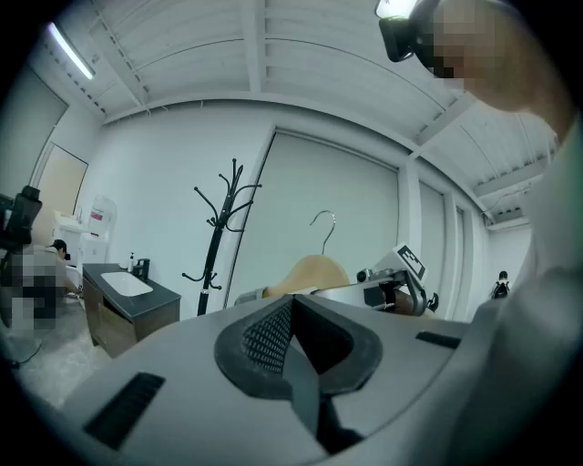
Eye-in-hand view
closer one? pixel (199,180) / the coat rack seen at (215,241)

The coat rack seen at (215,241) is nearer.

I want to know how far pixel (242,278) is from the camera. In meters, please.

Around 1.115 m.

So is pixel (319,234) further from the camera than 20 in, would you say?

yes

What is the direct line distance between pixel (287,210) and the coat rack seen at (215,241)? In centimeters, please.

About 69.7 cm, straight-line.

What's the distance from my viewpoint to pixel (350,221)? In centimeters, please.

Roughly 126.7 cm from the viewpoint.

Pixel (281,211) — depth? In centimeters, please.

Maybe 122.5 cm.

